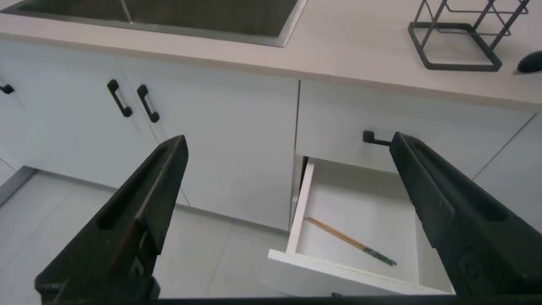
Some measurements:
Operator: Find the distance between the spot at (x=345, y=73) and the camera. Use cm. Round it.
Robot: It's 46 centimeters away.
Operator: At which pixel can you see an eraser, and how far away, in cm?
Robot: This photo doesn't show any eraser.
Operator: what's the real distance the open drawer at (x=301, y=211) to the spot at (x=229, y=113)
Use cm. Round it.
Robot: I get 27 centimeters.
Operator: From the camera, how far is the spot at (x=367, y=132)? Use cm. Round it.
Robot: It's about 55 centimeters away.
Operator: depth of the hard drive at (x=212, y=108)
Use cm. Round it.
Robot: I can't find the hard drive in this picture.
